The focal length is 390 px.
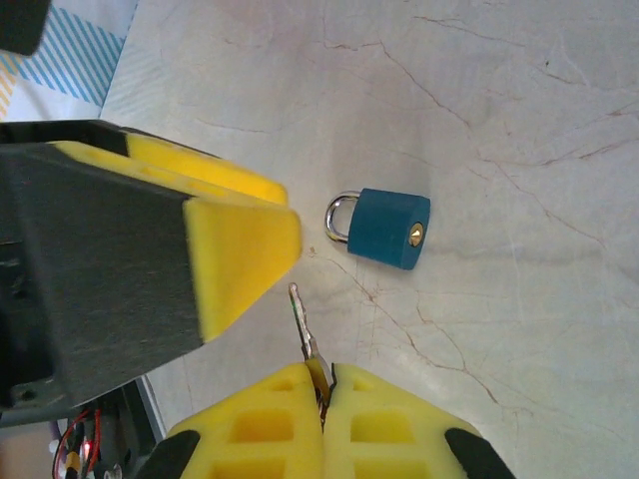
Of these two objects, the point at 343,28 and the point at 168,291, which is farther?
the point at 343,28

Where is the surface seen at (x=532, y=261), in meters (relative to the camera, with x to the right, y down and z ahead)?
(0.060, 0.006, 0.107)

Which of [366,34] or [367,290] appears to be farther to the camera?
[366,34]

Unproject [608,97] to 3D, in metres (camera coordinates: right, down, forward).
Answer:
(0.076, -0.037, 0.101)

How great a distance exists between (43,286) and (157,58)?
324 millimetres

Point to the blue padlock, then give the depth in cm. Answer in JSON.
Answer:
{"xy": [388, 230], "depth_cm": 12.9}

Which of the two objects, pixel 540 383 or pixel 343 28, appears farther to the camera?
pixel 343 28

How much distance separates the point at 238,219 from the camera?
0.091 metres

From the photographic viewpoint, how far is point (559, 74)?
0.360 ft

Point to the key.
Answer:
(303,325)

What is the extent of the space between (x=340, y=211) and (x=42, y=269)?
0.107 metres

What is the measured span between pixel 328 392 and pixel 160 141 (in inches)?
4.48

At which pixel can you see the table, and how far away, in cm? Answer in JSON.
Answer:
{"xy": [519, 121], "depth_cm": 11.6}

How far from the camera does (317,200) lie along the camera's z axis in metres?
0.171

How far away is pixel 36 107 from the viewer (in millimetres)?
455

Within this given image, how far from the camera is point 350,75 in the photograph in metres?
0.168

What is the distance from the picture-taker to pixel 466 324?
4.62 inches

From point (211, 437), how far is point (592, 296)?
3.69 inches

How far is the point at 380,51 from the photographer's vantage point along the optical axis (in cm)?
15.9

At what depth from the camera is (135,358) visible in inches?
3.48
